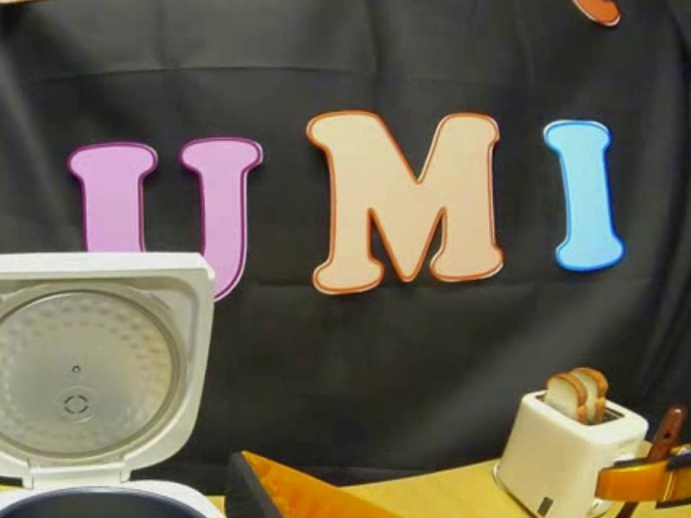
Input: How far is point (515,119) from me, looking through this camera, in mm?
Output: 949 millimetres
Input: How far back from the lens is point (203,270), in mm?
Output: 407 millimetres
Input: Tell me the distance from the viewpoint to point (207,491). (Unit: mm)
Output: 818 millimetres
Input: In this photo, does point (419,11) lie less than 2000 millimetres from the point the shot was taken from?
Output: yep
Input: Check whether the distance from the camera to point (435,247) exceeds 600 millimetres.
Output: yep
